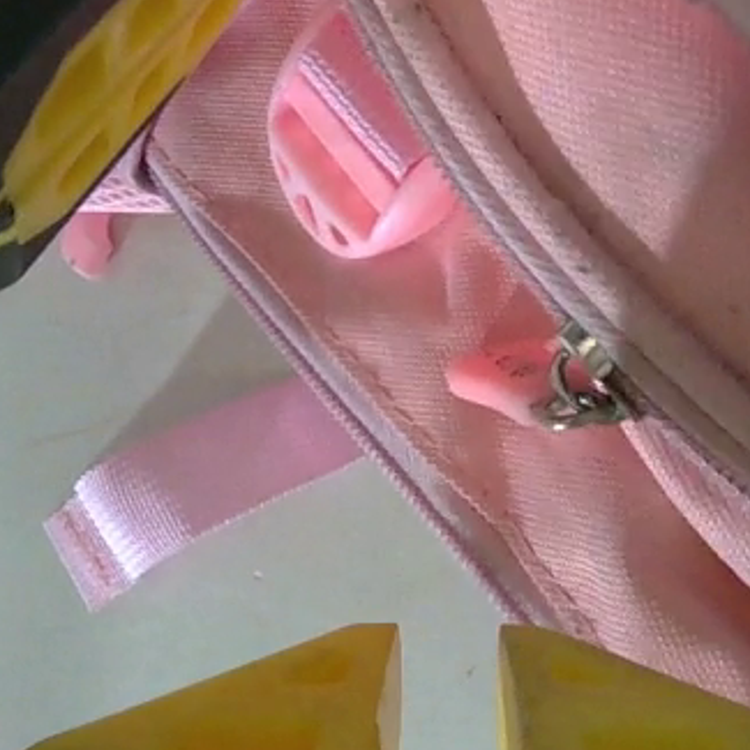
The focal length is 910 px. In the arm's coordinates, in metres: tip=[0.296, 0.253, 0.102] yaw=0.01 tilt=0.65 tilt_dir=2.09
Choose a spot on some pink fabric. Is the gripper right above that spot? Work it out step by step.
Pink fabric: at (192, 478)
Going straight down, the gripper lands at: (605, 556)
Error right in the picture ≈ -0.095 m
Error up in the picture ≈ 0.013 m
Picture right, in the arm's axes = (cos(yaw), sin(yaw)) = (cos(0.01), sin(0.01)) = (1.000, 0.010)
Picture up, in the arm's axes = (-sin(yaw), cos(yaw)) = (-0.010, 1.000)
Move = error right × picture right + error up × picture up = -0.095 × (1.000, 0.010) + 0.013 × (-0.010, 1.000) = (-0.095, 0.012) m
Goal = tip + move = (0.296, 0.253) + (-0.095, 0.012) = (0.201, 0.265) m
Distance to move = √((-0.095)² + 0.012²) = 0.096 m
Lined up (within 0.02 m)? 0.096 ≥ 0.02, so no
